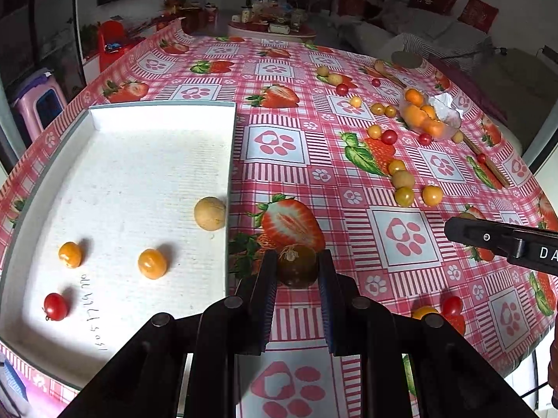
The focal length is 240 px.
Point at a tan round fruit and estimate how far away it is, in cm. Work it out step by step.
Pixel: (210, 210)
Endpoints: (209, 196), (209, 231)
Apparent span = 231 − 196 = 35 px
Real span ≈ 2.6 cm
Distance = focal length × real span / apparent span = 240 × 2.6 / 35 = 17.8 cm
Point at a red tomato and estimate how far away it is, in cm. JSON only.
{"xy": [452, 305], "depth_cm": 16.0}
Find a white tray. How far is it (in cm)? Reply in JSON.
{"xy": [123, 182], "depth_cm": 19.0}
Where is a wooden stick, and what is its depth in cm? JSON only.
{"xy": [471, 146], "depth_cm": 38.9}
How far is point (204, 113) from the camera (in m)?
0.255
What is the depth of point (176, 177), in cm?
20.9
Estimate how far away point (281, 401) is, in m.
0.113
